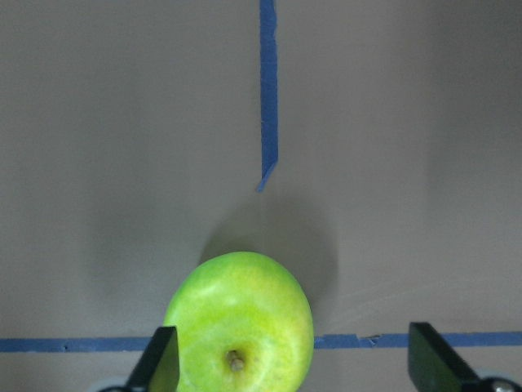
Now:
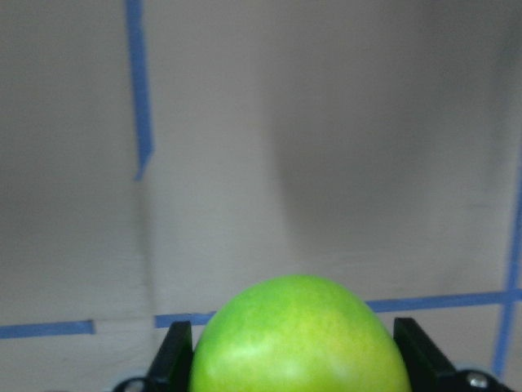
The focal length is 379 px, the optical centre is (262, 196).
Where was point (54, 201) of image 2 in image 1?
[171, 210]
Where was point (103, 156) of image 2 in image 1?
[226, 166]
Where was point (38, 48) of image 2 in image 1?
[174, 55]
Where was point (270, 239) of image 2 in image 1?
[391, 260]
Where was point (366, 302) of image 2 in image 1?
[490, 334]
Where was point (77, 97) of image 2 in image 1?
[206, 105]
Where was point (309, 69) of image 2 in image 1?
[446, 82]
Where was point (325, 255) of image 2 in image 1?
[449, 280]
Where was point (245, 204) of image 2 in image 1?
[368, 221]
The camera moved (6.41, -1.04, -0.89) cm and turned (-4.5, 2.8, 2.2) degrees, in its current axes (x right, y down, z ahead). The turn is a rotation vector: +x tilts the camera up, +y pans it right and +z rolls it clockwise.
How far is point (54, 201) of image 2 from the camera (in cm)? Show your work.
In image 1: (171, 210)
Lens distortion: small
With the camera's turn undone = (171, 210) rotated by (4.5, -2.8, -2.2) degrees = (151, 184)
Shift in x = 151 - 54 = 97 px
Pixels from centre = 151 - 262 = -111 px
Depth = (focal length × move right - pixels from centre × move ahead) / shift = (379 × 6.41 - (-111) × (-0.89)) / 97 = (2429.39 - 98.79) / 97 = 2330.6 / 97 = 24.0 cm
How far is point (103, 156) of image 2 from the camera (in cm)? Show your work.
In image 1: (226, 166)
Lens distortion: small
With the camera's turn undone = (226, 166) rotated by (4.5, -2.8, -2.2) degrees = (205, 137)
Shift in x = 205 - 103 = 102 px
Pixels from centre = 205 - 262 = -57 px
Depth = (focal length × move right - pixels from centre × move ahead) / shift = (379 × 6.41 - (-57) × (-0.89)) / 102 = (2429.39 - 50.73) / 102 = 2378.66 / 102 = 23.3 cm
